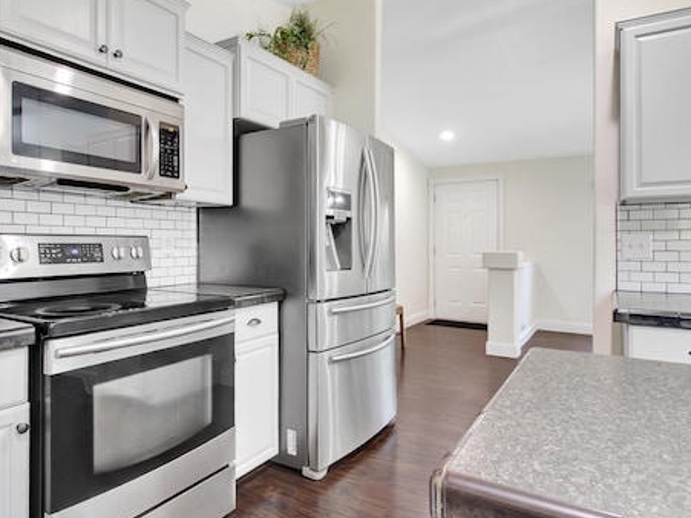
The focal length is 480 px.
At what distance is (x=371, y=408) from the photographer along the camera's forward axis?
9.09 ft

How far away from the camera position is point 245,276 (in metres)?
2.53

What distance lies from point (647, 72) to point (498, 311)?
10.7 feet

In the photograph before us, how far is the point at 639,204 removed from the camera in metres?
2.43

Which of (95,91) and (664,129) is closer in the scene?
(95,91)

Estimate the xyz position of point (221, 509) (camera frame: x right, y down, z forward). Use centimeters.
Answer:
(-51, 102, 197)

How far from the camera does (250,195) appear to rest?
2515mm

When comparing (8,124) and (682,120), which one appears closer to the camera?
(8,124)

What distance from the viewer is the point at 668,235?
7.90ft

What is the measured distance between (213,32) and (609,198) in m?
2.36

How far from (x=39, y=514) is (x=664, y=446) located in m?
1.54

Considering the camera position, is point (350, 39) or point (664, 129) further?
point (350, 39)

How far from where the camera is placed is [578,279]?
6329 millimetres

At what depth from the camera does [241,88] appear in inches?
97.9

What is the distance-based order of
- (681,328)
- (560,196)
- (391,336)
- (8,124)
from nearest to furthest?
(8,124) < (681,328) < (391,336) < (560,196)

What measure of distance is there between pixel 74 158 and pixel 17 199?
382 mm

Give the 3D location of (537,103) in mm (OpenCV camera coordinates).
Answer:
(1985, -1629, 5146)

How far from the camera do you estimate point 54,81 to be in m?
1.58

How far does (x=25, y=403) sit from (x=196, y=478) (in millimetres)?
759

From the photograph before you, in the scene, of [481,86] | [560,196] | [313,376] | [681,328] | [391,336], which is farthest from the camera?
[560,196]

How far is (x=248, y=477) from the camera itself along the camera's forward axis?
2.37 meters

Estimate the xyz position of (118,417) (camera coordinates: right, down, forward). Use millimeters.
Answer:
(-736, 512, 1528)

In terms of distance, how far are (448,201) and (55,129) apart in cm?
613
